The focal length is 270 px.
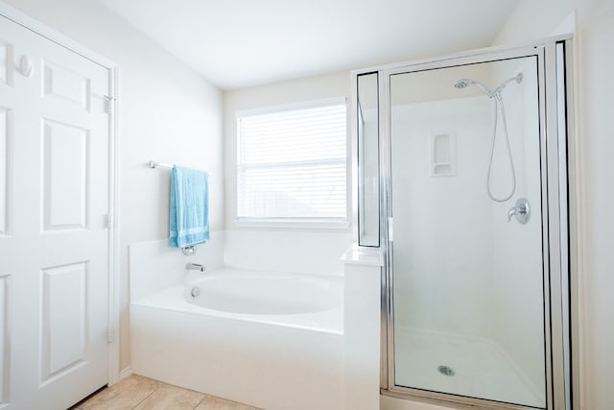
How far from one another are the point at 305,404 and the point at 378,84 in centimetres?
184

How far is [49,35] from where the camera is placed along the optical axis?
144cm

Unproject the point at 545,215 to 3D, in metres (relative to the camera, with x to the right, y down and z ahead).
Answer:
(1.20, 0.05, 1.34)

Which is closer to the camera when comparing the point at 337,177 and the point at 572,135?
the point at 572,135

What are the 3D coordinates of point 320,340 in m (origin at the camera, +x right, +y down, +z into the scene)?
(0.07, 0.73, 1.43)

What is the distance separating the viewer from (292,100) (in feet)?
8.95

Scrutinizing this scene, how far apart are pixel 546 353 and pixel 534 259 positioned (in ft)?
1.52

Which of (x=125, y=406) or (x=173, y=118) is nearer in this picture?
(x=125, y=406)

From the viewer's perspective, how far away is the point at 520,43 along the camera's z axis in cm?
134

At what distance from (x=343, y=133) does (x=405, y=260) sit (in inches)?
57.7

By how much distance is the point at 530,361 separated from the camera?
1419 mm

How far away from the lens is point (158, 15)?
1.82 m

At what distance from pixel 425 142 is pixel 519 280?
0.93 m

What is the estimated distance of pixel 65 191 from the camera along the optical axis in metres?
1.52

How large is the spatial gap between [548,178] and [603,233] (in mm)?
326

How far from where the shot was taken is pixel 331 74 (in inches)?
102

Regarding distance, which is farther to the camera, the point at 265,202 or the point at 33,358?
the point at 265,202

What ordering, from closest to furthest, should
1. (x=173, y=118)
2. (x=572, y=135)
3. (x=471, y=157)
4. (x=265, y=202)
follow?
(x=572, y=135) < (x=471, y=157) < (x=173, y=118) < (x=265, y=202)

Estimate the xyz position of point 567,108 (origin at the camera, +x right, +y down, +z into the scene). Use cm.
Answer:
(126, -46, 129)

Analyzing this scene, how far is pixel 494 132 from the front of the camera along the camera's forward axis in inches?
60.3

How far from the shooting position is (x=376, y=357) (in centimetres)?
135

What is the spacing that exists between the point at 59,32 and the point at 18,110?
1.72 feet

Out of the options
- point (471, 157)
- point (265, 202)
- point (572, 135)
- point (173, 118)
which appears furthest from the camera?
point (265, 202)
